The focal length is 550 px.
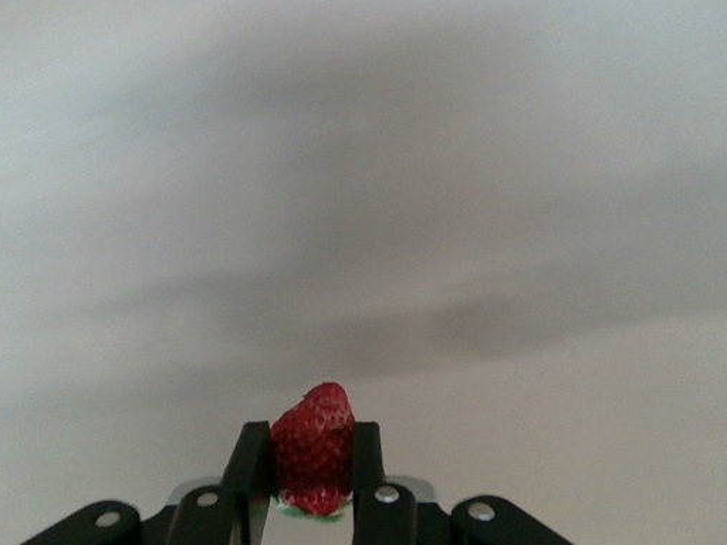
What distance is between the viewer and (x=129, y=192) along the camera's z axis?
0.214 metres

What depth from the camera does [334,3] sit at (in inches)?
6.65

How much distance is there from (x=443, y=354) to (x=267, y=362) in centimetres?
7.5

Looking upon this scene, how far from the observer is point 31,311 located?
0.831 feet

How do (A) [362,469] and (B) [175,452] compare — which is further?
(B) [175,452]

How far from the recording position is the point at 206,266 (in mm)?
222

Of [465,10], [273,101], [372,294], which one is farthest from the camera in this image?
[372,294]

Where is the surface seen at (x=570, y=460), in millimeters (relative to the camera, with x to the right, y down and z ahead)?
(86, 78, 233)

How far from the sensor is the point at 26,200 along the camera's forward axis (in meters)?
0.226

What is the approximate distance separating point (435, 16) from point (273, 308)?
0.412 ft

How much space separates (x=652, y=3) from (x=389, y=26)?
76mm

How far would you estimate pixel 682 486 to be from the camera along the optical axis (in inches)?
9.16

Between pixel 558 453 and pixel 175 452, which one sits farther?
pixel 175 452

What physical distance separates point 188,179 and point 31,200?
76mm

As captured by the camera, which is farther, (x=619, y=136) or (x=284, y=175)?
(x=284, y=175)

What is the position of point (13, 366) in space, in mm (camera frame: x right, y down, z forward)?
(-177, 48, 273)

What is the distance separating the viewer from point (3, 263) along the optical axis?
24.4 cm

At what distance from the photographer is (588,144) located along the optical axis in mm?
180

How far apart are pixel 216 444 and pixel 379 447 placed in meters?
0.147

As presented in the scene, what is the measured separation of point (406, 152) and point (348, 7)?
1.96 inches

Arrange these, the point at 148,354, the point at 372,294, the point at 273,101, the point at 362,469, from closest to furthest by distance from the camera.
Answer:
the point at 362,469 < the point at 273,101 < the point at 372,294 < the point at 148,354

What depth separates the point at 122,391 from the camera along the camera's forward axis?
0.861ft

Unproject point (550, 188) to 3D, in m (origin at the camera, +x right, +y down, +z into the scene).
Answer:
(0.063, -0.029, 0.187)
